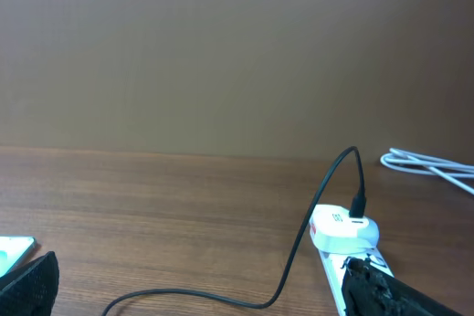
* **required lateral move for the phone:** Left
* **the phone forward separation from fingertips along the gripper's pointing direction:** 20.4 centimeters
